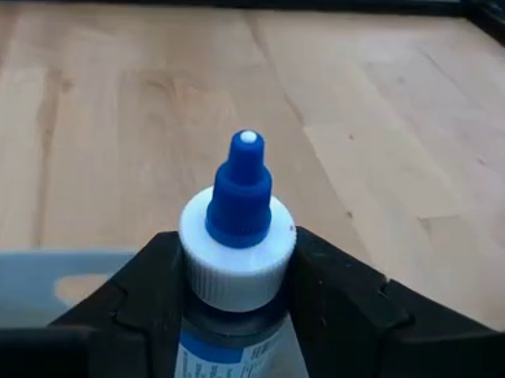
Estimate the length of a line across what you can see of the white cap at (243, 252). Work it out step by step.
Physical size ≈ 2.3 cm
Edges: (182, 243), (288, 259)
Apparent size = √((288 − 182)² + (259 − 243)²) = 107 px
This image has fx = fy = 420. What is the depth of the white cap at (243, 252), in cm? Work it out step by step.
Distance from the camera = focal length × physical size / apparent size = 420 × 2.3 / 107 = 9.0 cm
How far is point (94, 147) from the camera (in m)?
0.290
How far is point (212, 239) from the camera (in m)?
0.093
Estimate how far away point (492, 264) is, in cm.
25.5
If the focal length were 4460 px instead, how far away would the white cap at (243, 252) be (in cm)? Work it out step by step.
Distance from the camera = focal length × physical size / apparent size = 4460 × 2.3 / 107 = 95.9 cm
